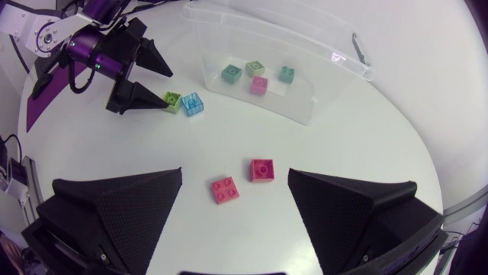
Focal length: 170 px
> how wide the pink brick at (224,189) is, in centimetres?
Looks like 3.2 centimetres.
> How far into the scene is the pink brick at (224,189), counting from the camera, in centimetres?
The depth is 23.0 centimetres.
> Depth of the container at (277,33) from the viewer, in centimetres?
Around 17.7 centimetres.
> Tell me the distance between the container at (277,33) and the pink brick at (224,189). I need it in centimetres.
The distance is about 21.3 centimetres.
